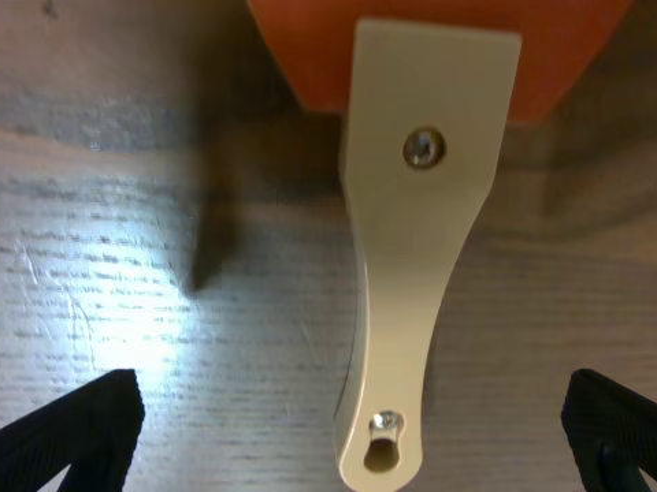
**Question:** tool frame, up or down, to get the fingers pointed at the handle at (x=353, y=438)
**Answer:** Down.

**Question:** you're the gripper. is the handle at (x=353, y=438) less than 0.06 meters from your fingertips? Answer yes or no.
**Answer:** Yes.

